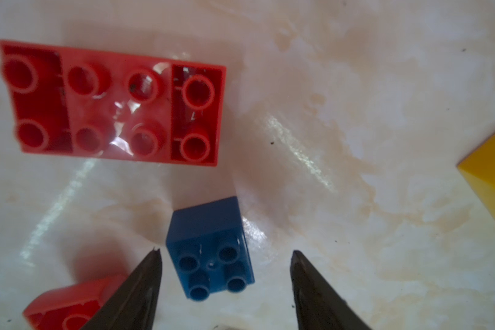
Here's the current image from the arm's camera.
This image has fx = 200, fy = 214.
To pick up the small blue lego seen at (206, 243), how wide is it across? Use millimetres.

31 mm

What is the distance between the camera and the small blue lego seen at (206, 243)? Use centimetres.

8.4 cm

